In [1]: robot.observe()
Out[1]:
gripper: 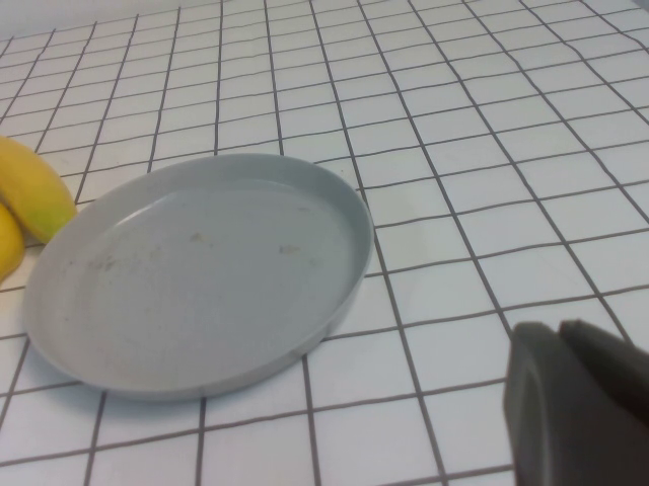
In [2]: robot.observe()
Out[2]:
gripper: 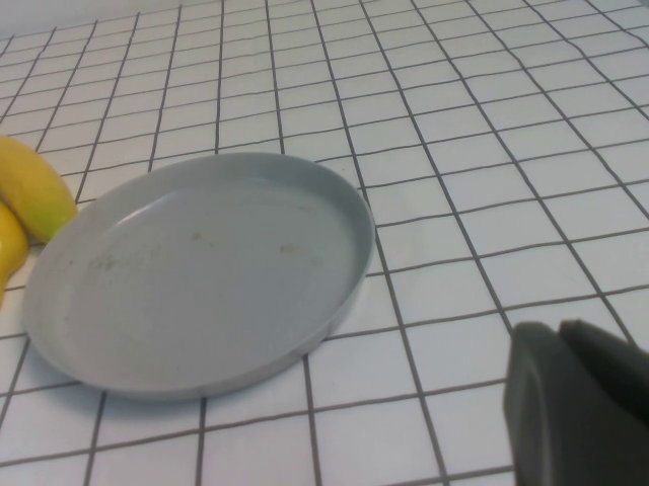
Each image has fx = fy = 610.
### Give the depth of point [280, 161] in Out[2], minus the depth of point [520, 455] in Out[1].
0.287 m

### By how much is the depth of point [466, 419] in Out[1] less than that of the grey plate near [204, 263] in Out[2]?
0.095 m

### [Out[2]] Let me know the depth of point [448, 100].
approx. 0.461 m

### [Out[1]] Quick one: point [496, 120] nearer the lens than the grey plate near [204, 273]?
no

